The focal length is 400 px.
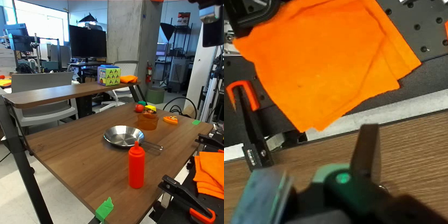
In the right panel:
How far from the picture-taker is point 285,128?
51.1 cm

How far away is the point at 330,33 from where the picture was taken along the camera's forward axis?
43.6 cm

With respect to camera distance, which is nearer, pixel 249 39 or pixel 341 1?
pixel 341 1

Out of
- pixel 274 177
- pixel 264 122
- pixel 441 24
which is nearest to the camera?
pixel 274 177

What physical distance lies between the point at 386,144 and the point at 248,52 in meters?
0.19

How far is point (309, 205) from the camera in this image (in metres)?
0.12

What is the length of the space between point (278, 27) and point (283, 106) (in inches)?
3.58

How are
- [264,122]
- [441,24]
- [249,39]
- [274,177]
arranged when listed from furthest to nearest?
[264,122] > [249,39] > [441,24] > [274,177]

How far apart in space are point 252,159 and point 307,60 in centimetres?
13.1

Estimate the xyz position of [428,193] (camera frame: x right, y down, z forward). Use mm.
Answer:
(113, 101, 484)

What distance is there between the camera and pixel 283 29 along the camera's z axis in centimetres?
44.6

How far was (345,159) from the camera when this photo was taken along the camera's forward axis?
50.5cm

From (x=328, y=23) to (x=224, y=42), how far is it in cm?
12.0

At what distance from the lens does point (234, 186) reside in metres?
0.56

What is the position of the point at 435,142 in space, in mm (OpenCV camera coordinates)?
(118, 38, 466)

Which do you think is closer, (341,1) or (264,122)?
(341,1)

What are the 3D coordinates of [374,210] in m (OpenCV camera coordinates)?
(0.009, 0.023, 0.095)

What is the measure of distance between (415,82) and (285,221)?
1.193ft

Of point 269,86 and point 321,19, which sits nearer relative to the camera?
point 321,19

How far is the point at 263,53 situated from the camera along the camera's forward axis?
17.97 inches

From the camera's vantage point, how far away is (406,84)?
1.483 ft

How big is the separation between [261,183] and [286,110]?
36.7 centimetres

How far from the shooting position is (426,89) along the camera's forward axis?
0.45 metres
